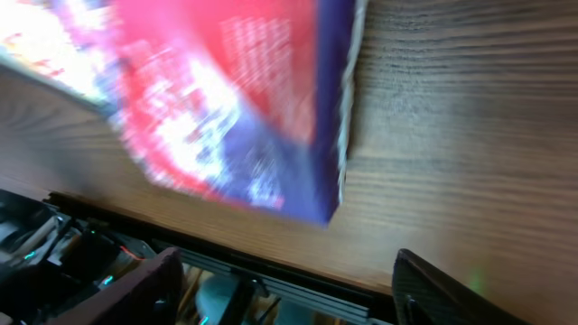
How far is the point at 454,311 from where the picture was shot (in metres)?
0.064

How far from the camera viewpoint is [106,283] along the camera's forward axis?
0.431 m

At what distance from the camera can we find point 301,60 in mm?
96

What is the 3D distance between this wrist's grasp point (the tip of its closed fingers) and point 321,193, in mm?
53

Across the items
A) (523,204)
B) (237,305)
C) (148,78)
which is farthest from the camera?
(237,305)

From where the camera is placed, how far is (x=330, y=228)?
25.6 cm

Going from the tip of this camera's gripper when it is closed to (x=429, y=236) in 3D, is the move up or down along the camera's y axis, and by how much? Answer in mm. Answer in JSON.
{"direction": "down", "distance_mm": 20}

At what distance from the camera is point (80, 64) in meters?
0.158

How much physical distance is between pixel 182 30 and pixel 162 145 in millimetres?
67

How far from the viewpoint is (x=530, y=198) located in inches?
6.26

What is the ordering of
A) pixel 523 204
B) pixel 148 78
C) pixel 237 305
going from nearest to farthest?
pixel 148 78 < pixel 523 204 < pixel 237 305

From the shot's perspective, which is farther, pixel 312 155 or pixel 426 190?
pixel 426 190

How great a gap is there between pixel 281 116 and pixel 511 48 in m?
0.096

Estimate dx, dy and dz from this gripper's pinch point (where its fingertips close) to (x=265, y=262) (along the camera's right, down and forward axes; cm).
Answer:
(-2.5, 8.9, 26.3)

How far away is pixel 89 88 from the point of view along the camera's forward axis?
0.570 feet

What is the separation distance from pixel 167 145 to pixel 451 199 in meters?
0.169

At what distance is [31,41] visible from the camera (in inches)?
5.94

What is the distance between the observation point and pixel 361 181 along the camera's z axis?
0.200m

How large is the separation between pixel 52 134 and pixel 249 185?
0.327 metres

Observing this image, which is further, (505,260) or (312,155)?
(505,260)

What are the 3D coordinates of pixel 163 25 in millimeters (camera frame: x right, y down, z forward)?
(-43, -47, 102)

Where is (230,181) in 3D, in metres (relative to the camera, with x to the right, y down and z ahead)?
(-0.028, 0.010, 0.147)

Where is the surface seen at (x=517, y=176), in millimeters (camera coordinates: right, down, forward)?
(122, 8, 153)

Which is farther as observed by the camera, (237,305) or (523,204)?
(237,305)

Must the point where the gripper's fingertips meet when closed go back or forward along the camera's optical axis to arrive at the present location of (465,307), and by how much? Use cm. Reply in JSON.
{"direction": "back", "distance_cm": 3.3}

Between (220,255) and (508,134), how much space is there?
0.332 meters

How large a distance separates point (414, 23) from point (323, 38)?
0.182 feet
